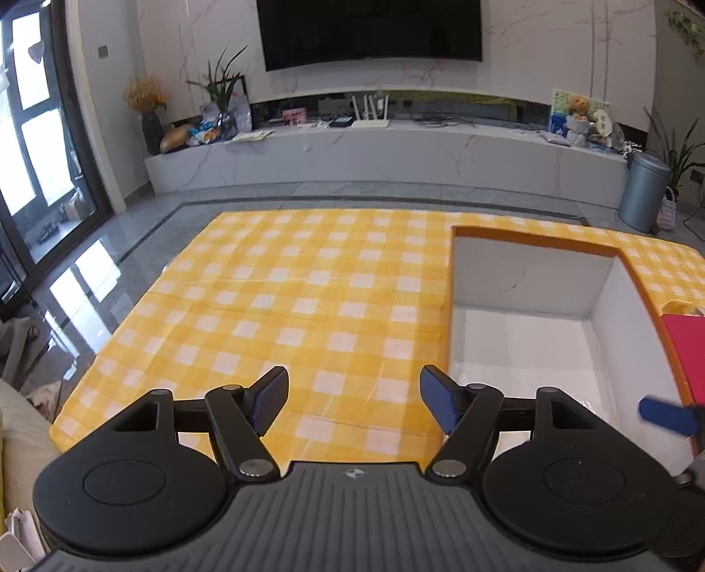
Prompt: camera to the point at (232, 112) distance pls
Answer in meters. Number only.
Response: 1.82

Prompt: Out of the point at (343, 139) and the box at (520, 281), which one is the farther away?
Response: point at (343, 139)

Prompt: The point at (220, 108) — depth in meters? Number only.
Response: 1.72

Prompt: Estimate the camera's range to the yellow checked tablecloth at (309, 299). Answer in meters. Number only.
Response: 0.45

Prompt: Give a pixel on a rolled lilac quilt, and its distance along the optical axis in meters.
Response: No rolled lilac quilt in view.

